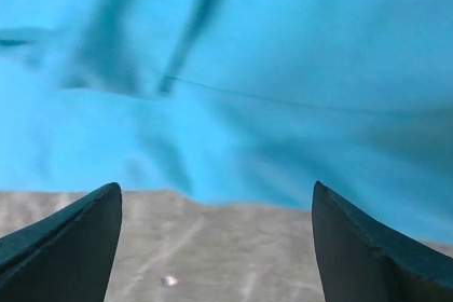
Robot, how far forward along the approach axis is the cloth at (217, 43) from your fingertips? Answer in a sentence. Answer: The fingertips would come level with the cloth at (217, 43) after a forward move of 7.0 cm.
